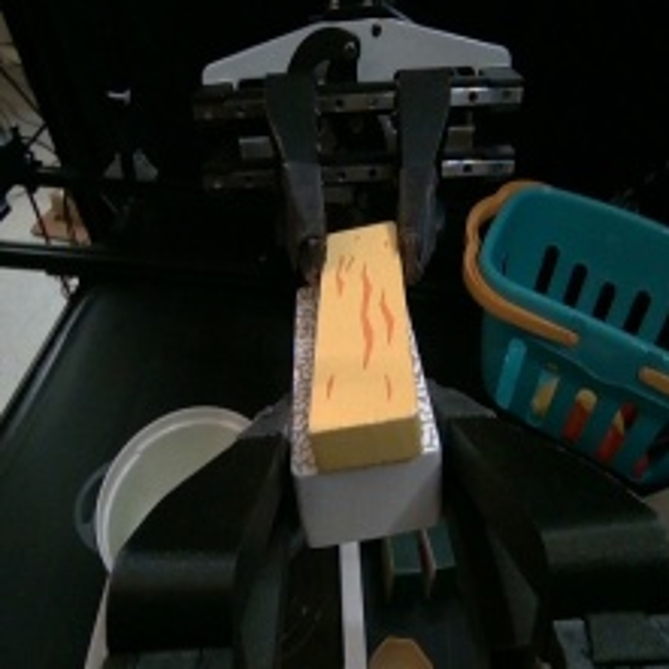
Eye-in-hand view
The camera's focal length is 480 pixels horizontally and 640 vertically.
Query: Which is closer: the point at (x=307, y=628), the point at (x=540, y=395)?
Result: The point at (x=307, y=628)
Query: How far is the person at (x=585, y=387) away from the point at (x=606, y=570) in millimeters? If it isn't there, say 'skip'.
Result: skip
